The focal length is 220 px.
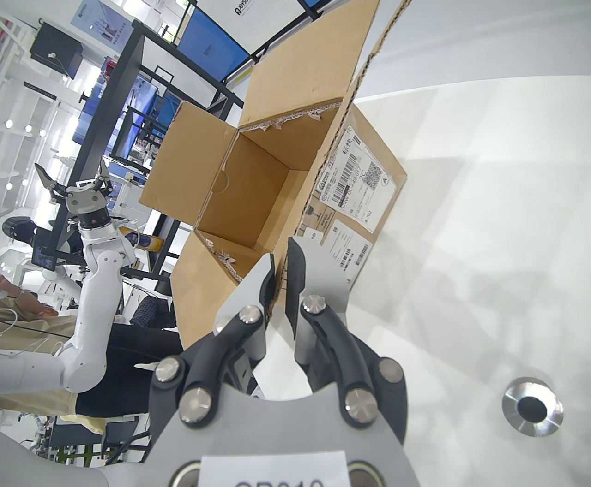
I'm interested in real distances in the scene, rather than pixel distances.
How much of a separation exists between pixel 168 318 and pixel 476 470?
1575 mm

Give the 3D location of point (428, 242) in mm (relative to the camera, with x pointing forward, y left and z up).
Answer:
(279, -180, 2)

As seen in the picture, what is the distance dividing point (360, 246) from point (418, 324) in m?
0.120

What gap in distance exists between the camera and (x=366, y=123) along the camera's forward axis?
0.788 ft

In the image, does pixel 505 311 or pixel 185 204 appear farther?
pixel 185 204

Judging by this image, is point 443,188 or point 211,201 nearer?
point 443,188

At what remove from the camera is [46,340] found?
2.151ft

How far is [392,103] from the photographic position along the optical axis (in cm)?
38.2

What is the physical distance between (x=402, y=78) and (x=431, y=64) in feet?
0.541

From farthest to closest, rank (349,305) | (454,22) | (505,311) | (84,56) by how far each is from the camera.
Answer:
(84,56) > (454,22) > (349,305) > (505,311)

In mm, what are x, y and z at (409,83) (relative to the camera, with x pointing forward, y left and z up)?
(1179, -687, 902)

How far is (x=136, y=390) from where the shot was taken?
779 millimetres

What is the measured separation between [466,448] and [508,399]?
3.06 inches

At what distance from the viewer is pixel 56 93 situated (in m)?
3.276

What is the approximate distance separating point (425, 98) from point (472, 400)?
40.9cm

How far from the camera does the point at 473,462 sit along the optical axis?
18.7 centimetres

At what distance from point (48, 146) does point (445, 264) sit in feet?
19.188

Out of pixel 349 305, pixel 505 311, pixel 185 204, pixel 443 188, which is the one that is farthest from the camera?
pixel 185 204

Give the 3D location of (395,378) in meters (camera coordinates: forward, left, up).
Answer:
(0.066, -0.033, -0.040)

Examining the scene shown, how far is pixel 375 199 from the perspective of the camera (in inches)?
11.75

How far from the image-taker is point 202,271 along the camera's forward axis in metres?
0.340

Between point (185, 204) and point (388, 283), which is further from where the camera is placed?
point (185, 204)

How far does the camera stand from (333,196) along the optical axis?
0.255 metres
